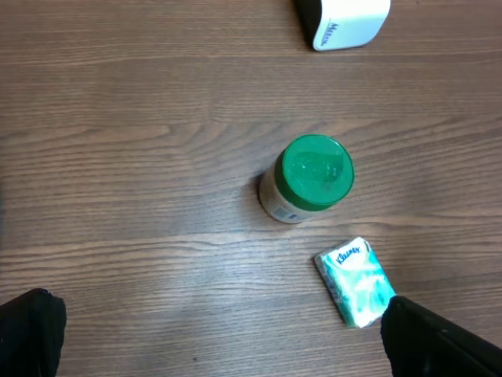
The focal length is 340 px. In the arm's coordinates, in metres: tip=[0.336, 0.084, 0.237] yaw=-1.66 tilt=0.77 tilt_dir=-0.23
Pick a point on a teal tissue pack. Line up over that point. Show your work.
Teal tissue pack: pixel (349, 266)
Spot straight below the gripper: (187, 299)
Gap right in the image ≈ 0.154 m
Gap up in the image ≈ 0.031 m
Image right, in the arm's axes = (cos(yaw), sin(yaw)) = (cos(-1.66), sin(-1.66)) = (-0.089, -0.996)
Image up, in the arm's axes = (-sin(yaw), cos(yaw)) = (0.996, -0.089)
Move = gap right × image right + gap up × image up = 0.154 × (-0.089, -0.996) + 0.031 × (0.996, -0.089) = (0.017, -0.156) m
Target = tip + move = (0.336, 0.084) + (0.017, -0.156) = (0.353, -0.072) m
Length of the move = √(0.017² + (-0.156)²) = 0.157 m
Lined up before the move (within 0.02 m)? 0.157 ≥ 0.02, so no
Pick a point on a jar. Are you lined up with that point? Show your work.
Jar: pixel (307, 179)
Spot straight below the gripper: (187, 299)
Gap right in the image ≈ 0.095 m
Gap up in the image ≈ 0.097 m
Image right, in the arm's axes = (cos(yaw), sin(yaw)) = (cos(-1.66), sin(-1.66)) = (-0.089, -0.996)
Image up, in the arm's axes = (-sin(yaw), cos(yaw)) = (0.996, -0.089)
Move = gap right × image right + gap up × image up = 0.095 × (-0.089, -0.996) + 0.097 × (0.996, -0.089) = (0.088, -0.103) m
Target = tip + move = (0.336, 0.084) + (0.088, -0.103) = (0.424, -0.019) m
Length of the move = √(0.088² + (-0.103)²) = 0.135 m
Lined up (within 0.02 m)? 0.135 ≥ 0.02, so no
